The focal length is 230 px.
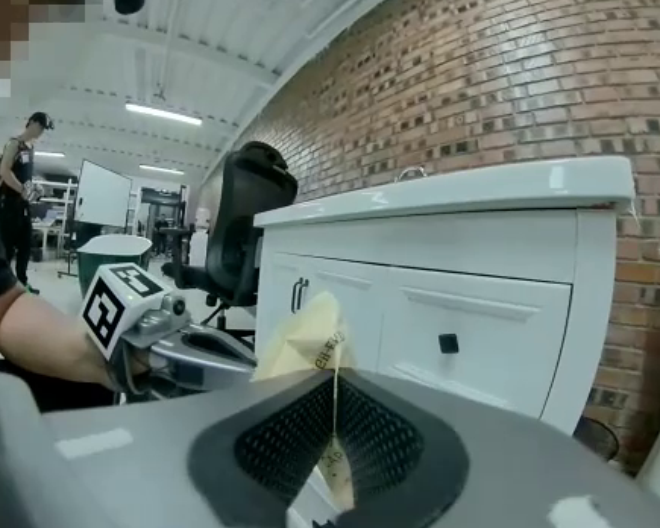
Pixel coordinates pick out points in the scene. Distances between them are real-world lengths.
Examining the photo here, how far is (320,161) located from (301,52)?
1578 mm

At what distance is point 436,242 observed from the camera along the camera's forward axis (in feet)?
1.137

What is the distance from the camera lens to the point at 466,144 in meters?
0.690

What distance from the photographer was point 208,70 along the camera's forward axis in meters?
2.131

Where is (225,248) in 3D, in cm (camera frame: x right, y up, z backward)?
(-48.3, 7.2, -100.2)

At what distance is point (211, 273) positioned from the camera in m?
0.963

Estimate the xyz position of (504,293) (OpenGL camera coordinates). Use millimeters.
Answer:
(230, -40, -257)

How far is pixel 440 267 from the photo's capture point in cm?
34.1

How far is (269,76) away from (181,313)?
3.110m

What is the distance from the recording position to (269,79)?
2.241 m

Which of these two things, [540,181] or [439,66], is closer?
[540,181]

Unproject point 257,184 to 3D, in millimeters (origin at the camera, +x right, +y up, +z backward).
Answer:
(-347, 377, -1023)

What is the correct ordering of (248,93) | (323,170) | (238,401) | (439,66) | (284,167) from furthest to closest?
(248,93) → (323,170) → (284,167) → (439,66) → (238,401)

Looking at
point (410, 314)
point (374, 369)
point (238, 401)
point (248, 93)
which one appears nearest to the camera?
point (238, 401)

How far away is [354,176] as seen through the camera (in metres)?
1.164

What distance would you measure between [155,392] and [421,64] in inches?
53.22

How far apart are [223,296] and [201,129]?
4.087 metres

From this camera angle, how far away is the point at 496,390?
0.828 feet

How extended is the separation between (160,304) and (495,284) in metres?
0.399

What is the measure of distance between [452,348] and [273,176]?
41.74 inches

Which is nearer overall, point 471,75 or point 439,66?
point 471,75

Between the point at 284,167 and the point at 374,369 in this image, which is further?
the point at 284,167

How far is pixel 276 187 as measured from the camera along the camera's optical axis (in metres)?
1.114
